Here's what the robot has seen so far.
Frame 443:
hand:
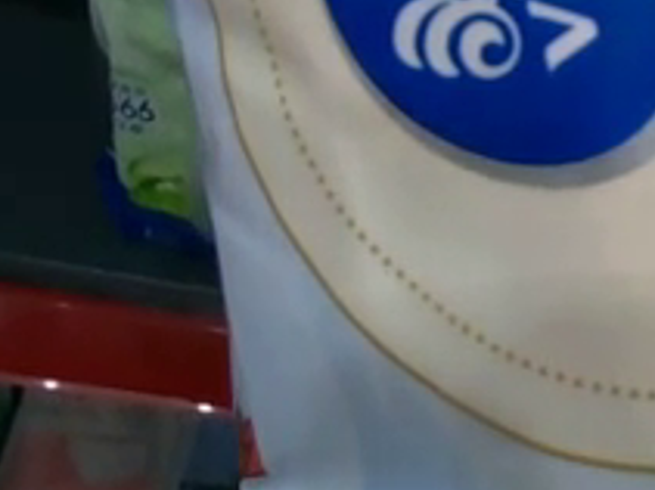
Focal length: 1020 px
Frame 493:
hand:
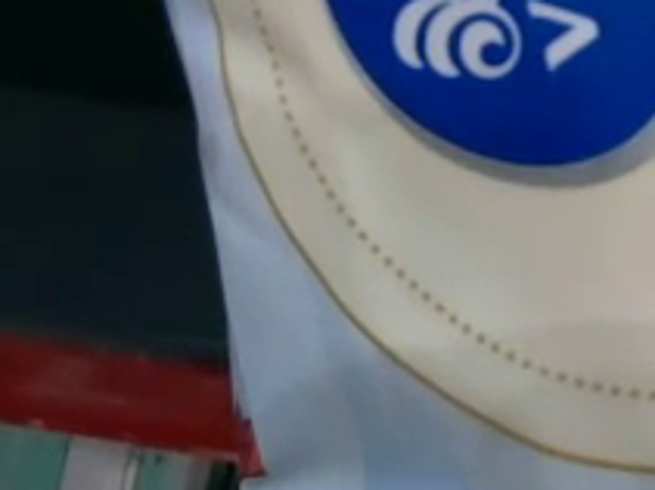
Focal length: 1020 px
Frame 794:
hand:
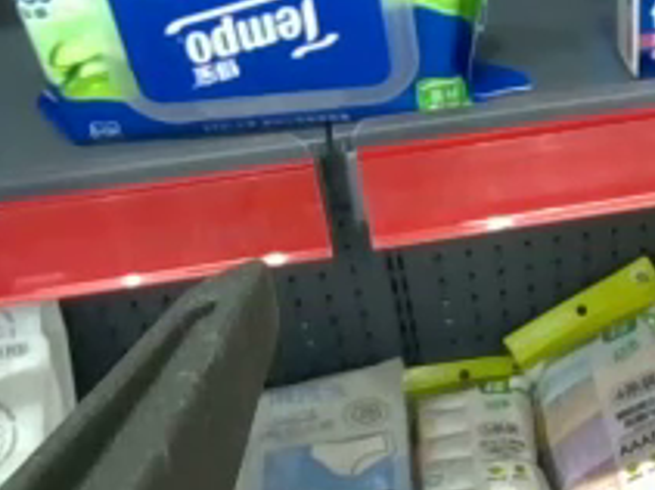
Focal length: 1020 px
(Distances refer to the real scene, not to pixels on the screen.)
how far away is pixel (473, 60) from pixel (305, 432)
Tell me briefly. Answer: They're about 16.3 in apart.
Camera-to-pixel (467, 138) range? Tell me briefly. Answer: About 16.3 in from the camera.
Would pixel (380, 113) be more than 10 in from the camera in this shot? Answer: Yes.
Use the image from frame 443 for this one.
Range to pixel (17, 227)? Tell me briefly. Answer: 16.0 in, roughly.
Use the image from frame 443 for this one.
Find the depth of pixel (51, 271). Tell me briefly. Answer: 15.5 in from the camera.
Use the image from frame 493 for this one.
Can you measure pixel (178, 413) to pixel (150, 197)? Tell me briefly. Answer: Close to 4.2 in.
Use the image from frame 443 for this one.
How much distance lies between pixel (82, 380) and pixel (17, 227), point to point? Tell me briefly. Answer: About 2.3 in apart.
